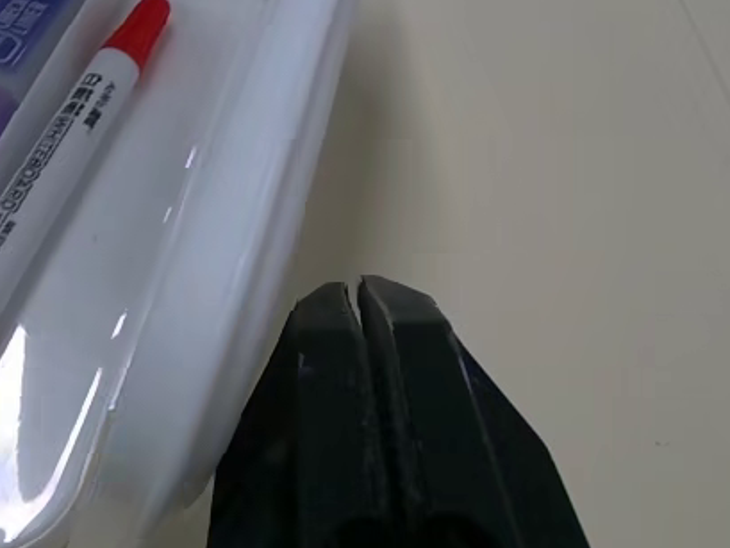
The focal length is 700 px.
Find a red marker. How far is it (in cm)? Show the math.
Pixel: (47, 179)
Opposite edges: (21, 164), (69, 195)
Apparent size = √((69 - 21)² + (195 - 164)²) = 57 px
Actual size ≈ 1.4 cm
Depth = focal length · actual size / apparent size = 700 · 1.4 / 57 = 17.2 cm
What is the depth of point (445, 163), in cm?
21.2
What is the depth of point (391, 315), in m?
0.079
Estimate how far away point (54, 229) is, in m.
0.179
